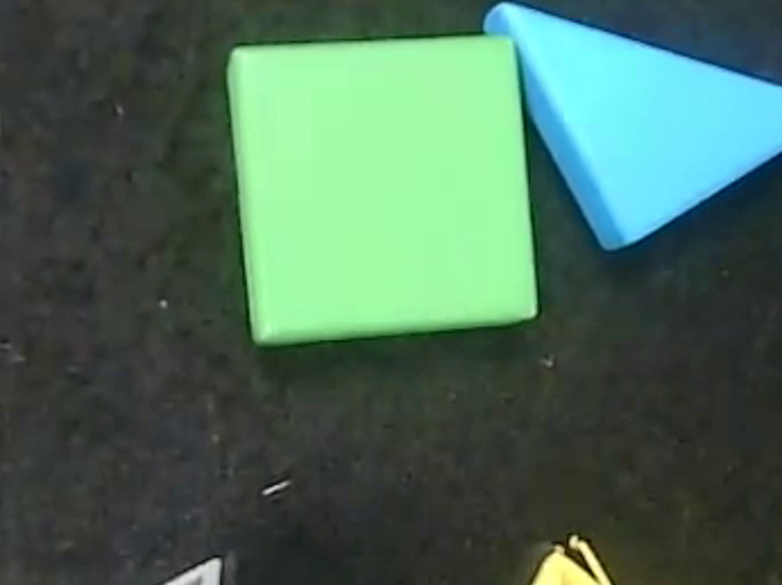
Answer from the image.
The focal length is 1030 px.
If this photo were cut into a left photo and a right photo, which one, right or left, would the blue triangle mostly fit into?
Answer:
right
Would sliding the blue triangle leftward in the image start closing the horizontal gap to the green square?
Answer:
yes
